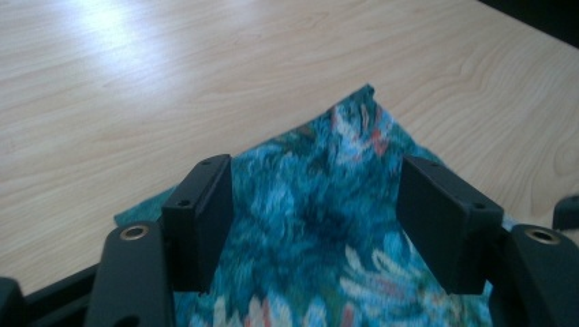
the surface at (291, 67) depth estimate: 11 in
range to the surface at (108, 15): 12 in
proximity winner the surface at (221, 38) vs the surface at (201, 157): the surface at (201, 157)
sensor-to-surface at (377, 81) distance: 11 in
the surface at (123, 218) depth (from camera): 7 in
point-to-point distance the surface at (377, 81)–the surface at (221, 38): 6 in
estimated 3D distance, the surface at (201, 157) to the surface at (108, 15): 8 in
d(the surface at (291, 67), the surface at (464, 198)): 9 in
